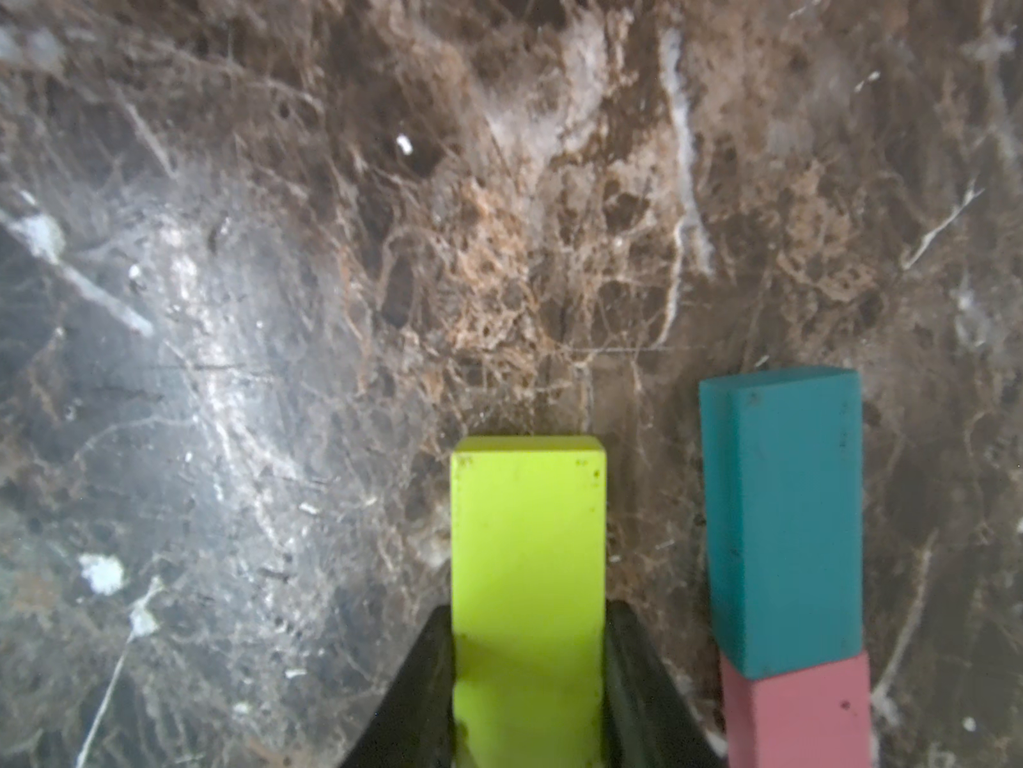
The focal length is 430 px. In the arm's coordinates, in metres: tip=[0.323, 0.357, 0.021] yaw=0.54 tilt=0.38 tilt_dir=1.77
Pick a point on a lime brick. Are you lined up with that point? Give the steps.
Lime brick: at (527, 525)
Spot straight below the gripper: (534, 626)
Error right in the picture ≈ -0.003 m
Error up in the picture ≈ 0.026 m
Picture right, in the arm's axes = (cos(yaw), sin(yaw)) = (cos(0.54), sin(0.54)) = (0.858, 0.514)
Picture up, in the arm's axes = (-sin(yaw), cos(yaw)) = (-0.514, 0.858)
Move = error right * picture right + error up * picture up = -0.003 * (0.858, 0.514) + 0.026 * (-0.514, 0.858) = (-0.016, 0.021) m
Target = tip + move = (0.323, 0.357) + (-0.016, 0.021) = (0.307, 0.378) m
Length of the move = sqrt((-0.016)^2 + 0.021^2) = 0.026 m
Lined up (within 0.02 m)? 0.026 >= 0.02, so no
